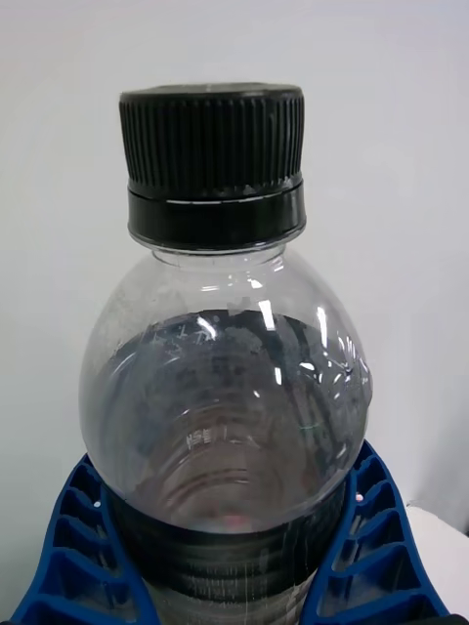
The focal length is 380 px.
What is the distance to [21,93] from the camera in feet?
0.80

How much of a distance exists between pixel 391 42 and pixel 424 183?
0.18 meters

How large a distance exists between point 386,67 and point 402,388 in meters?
0.46

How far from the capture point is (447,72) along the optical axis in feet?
1.42

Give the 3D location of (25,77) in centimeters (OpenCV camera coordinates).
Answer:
(-13.1, -15.0, 24.1)

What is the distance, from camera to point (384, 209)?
0.45m

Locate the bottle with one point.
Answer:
[227, 392]

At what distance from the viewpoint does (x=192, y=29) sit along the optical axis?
0.929ft

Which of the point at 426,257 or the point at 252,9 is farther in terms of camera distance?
the point at 426,257

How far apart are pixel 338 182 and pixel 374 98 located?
0.306 feet

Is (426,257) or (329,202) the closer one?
(329,202)

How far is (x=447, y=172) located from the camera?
50.9 cm

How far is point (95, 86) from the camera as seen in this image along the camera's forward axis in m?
0.26

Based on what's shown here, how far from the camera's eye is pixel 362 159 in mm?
406

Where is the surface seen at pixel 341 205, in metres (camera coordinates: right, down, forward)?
(0.115, -0.115, 0.404)

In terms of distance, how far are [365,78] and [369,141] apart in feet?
0.19

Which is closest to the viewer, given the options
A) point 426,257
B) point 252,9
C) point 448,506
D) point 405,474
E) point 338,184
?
point 252,9

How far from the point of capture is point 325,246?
0.41 m
